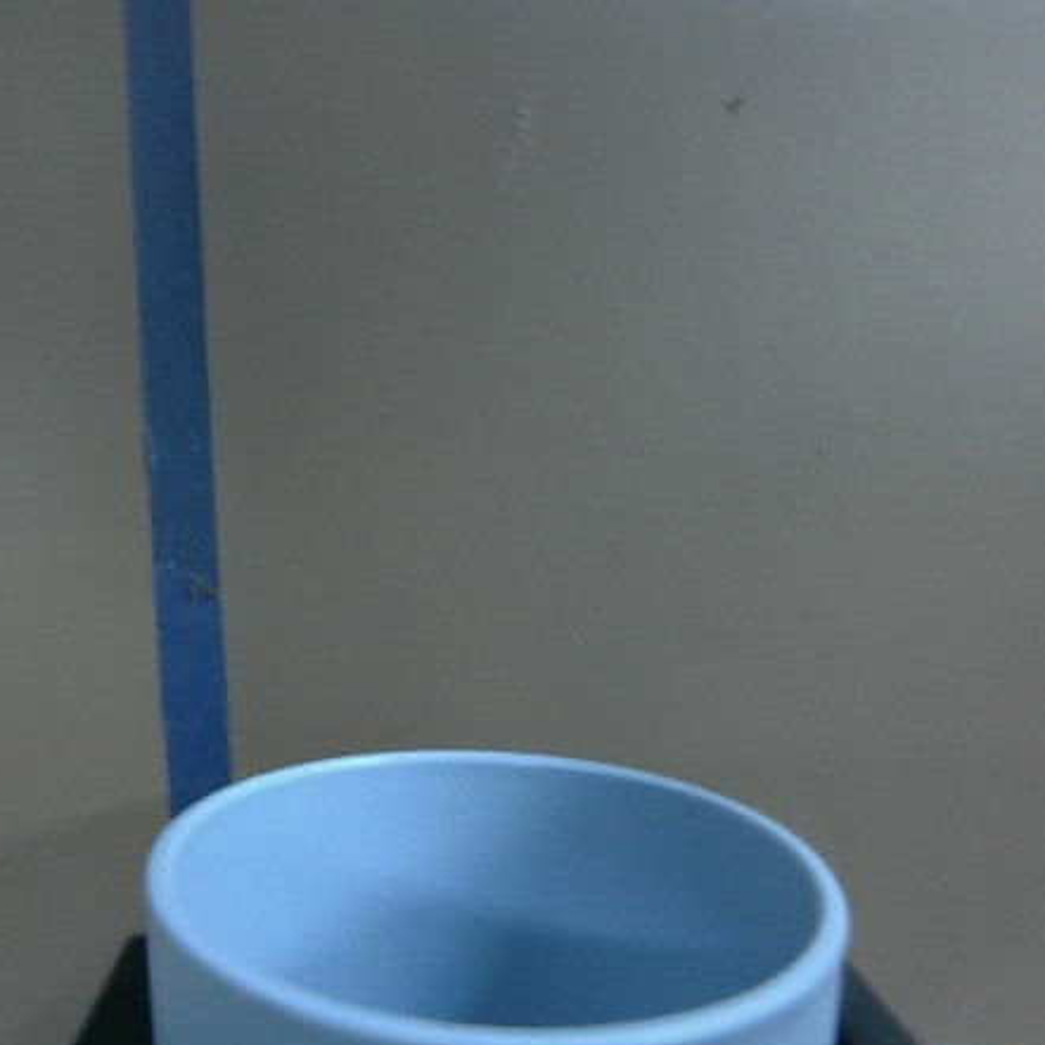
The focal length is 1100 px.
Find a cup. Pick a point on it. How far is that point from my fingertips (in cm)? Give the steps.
Where the fingertips would meet: at (465, 968), depth ≈ 16.0 cm
Cup: at (418, 941), depth ≈ 15.3 cm
Ahead = object depth - fingertip depth = 15.3 - 16.0 = -0.7 cm
Right of the fingertips ≈ -0.7 cm
Down from the fingertips ≈ -0.6 cm
Total distance = √(ahead² + right² + down²) = √((-0.7)² + (-0.7)² + (-0.6)²) = 1.2 cm
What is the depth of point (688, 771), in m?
0.188
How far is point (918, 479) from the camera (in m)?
0.191
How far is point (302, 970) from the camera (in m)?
0.145
